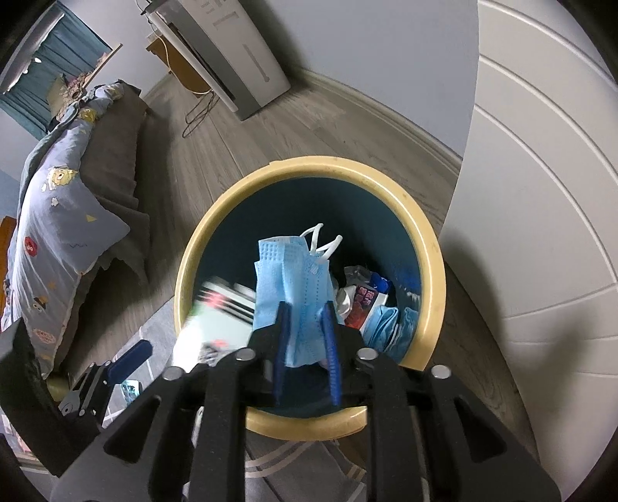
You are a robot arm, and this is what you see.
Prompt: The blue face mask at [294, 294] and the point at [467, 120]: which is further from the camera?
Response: point at [467, 120]

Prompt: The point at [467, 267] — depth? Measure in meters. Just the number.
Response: 0.294

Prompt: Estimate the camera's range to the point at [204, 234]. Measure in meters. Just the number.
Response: 0.249

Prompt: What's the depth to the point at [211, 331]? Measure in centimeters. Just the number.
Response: 19.2

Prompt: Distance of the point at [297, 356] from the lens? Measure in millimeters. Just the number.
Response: 119

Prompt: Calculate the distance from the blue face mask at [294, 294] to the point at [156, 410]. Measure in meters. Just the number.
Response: 0.089

